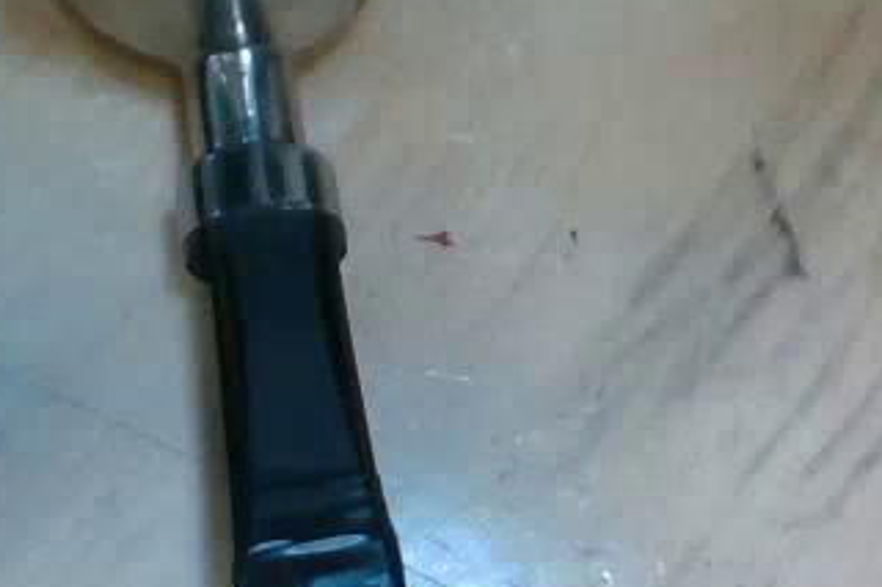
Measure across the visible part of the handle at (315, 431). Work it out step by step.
Actual span: about 2.1 cm
Opposite edges: (230, 447), (365, 423)
Apparent span = sqrt((365 - 230)^2 + (447 - 423)^2) = 137 px
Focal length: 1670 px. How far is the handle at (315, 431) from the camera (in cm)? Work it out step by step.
Depth = focal length * actual span / apparent span = 1670 * 2.1 / 137 = 25.6 cm
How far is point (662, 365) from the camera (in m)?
0.288
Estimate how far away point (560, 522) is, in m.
0.280
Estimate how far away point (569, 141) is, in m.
0.294
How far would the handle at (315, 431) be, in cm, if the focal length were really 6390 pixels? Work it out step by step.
Depth = focal length * actual span / apparent span = 6390 * 2.1 / 137 = 97.9 cm
